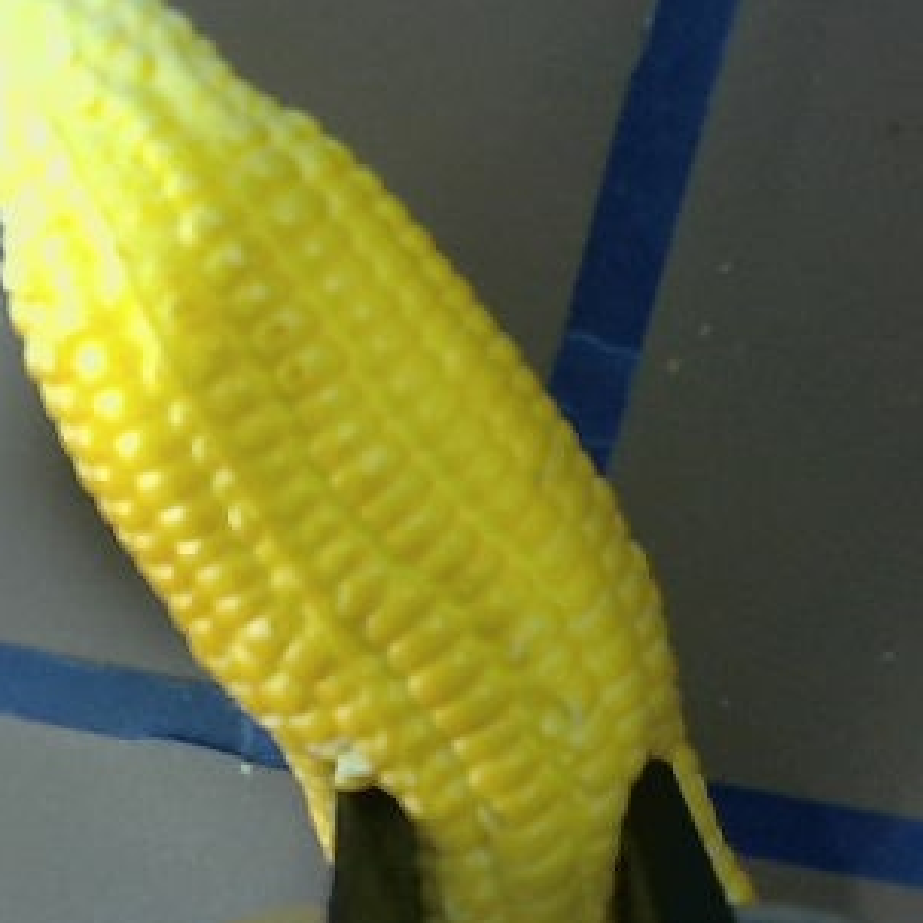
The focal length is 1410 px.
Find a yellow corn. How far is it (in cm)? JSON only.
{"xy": [376, 534], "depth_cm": 13.7}
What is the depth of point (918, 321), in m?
0.177
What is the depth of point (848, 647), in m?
0.187
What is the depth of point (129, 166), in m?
0.135
